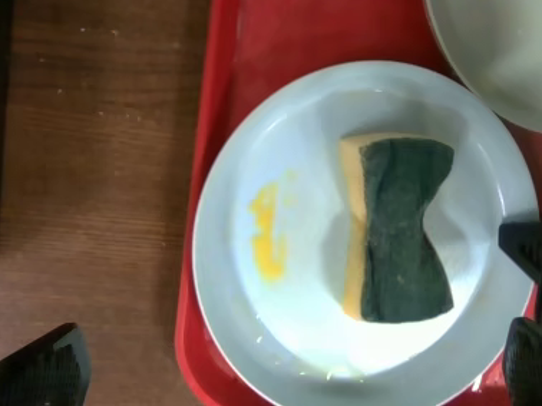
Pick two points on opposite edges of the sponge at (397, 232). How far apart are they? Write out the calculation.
Physical size ≈ 9.1 cm
Opposite edges: (397, 134), (397, 322)
Apparent size = 322 − 134 = 188 px
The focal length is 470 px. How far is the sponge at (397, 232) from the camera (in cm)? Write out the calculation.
Distance = focal length × physical size ÷ apparent size = 470 × 9.1 ÷ 188 = 22.8 cm
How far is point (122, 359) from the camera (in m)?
0.234
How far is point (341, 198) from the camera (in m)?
0.252
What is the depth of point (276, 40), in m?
0.240
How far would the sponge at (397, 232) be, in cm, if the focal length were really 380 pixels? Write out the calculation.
Distance = focal length × physical size ÷ apparent size = 380 × 9.1 ÷ 188 = 18.4 cm
